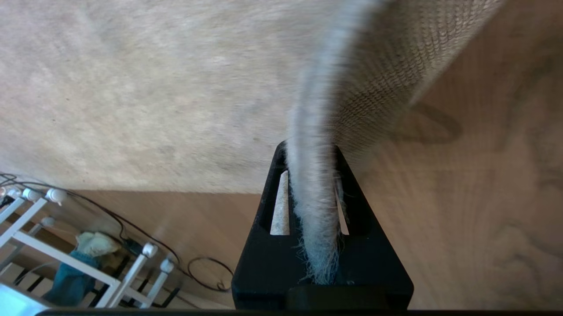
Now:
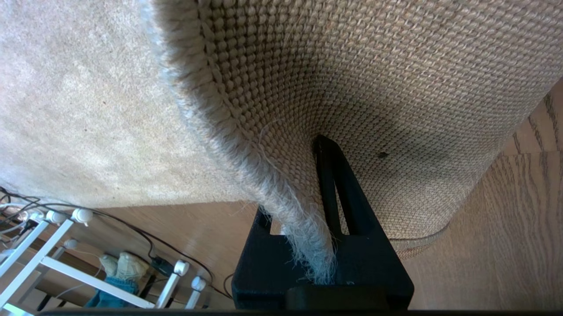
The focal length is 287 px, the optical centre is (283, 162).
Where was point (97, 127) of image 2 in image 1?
[64, 118]
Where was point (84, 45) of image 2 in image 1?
[47, 53]
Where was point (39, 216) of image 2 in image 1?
[16, 193]
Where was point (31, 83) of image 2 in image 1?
[3, 76]
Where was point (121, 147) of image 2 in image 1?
[86, 137]
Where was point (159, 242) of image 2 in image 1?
[129, 225]
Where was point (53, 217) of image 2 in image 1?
[29, 194]
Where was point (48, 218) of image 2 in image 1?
[24, 195]
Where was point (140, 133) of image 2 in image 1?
[100, 127]
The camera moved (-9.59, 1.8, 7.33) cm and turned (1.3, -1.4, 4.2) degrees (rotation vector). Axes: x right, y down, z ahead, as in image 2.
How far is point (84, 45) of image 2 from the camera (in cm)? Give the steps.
Same point in image 1: (47, 53)
Lens distortion: small
Without the rotation = (47, 53) rotated by (-1.3, 1.4, -4.2) degrees = (53, 79)
Shift in y = 79 - 45 = 34 px
Pixels from centre = 79 - 162 = -83 px
Depth = (focal length * move down - pixels from centre * move ahead) / shift = (287 * 1.8 - (-83) * 7.33) / 34 = (516.6 - (-608.39)) / 34 = 1124.99 / 34 = 33.1 cm
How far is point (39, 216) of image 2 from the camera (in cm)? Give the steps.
Same point in image 1: (16, 193)
Lens distortion: small
Without the rotation = (16, 193) rotated by (-1.3, 1.4, -4.2) degrees = (31, 218)
Shift in x = 31 - 39 = -8 px, too small to triangulate
Depth ≈ 109.6 cm
